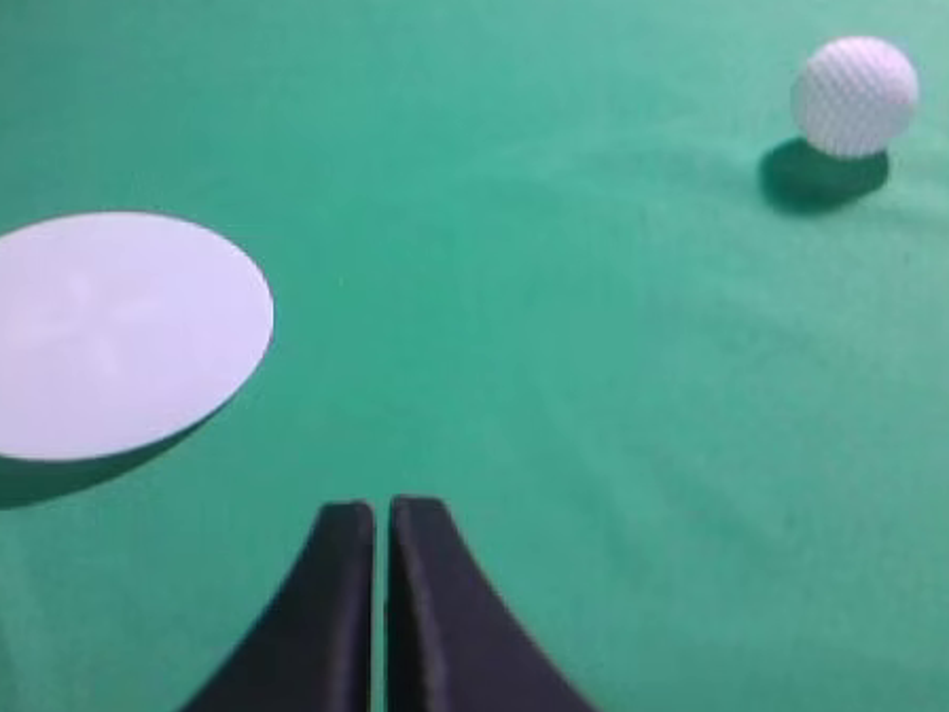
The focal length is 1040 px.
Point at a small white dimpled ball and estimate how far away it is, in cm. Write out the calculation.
Position in the image: (858, 85)
Edges: (813, 55), (895, 137)
Size in pixels = sqrt((895 - 813)^2 + (137 - 55)^2) = 116 px
Actual size: about 3.8 cm
Depth = focal length * actual size / size in pixels = 1040 * 3.8 / 116 = 34.1 cm
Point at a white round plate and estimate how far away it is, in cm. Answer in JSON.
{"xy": [85, 335], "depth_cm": 33.8}
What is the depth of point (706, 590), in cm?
24.7
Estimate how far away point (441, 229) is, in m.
0.366
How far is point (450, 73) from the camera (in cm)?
45.3
